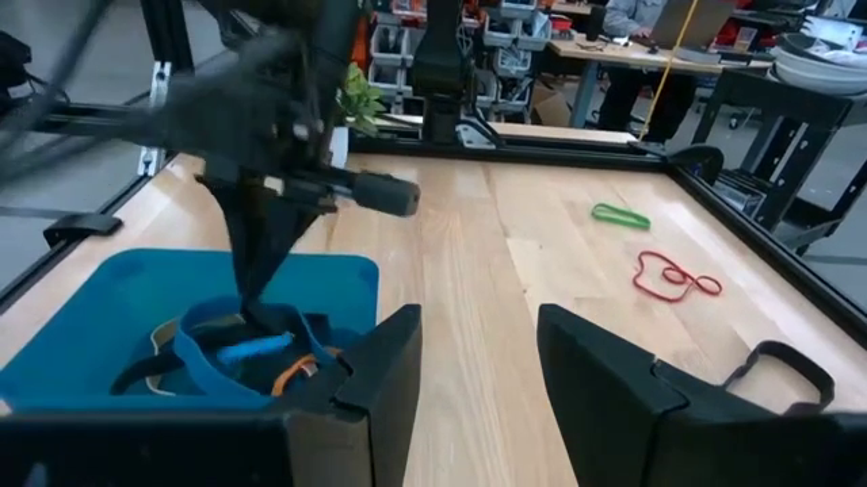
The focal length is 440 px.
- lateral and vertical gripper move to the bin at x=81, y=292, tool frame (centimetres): 22.8 left, 6.5 down
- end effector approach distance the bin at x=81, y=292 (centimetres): 14.4
